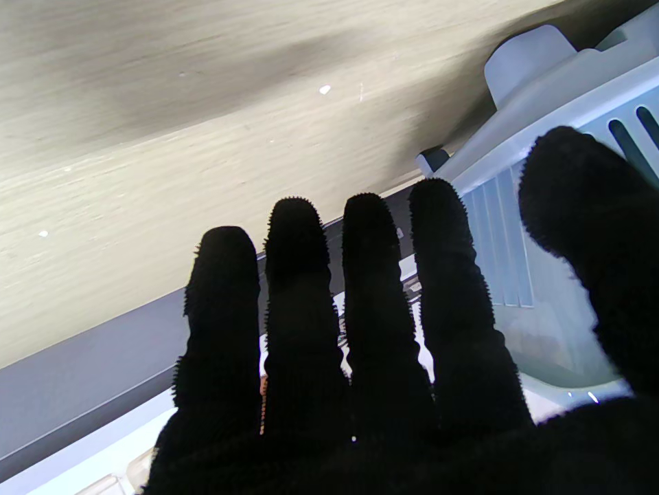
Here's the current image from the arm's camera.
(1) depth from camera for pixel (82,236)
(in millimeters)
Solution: Roughly 219 millimeters from the viewpoint.
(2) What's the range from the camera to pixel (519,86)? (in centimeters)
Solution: Roughly 21.3 centimeters.
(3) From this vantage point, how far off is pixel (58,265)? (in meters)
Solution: That's 0.241 meters.
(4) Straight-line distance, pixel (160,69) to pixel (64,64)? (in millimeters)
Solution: I get 25 millimeters.
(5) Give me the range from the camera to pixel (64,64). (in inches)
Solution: It's about 4.3 inches away.
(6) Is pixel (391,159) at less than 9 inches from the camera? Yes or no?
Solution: no
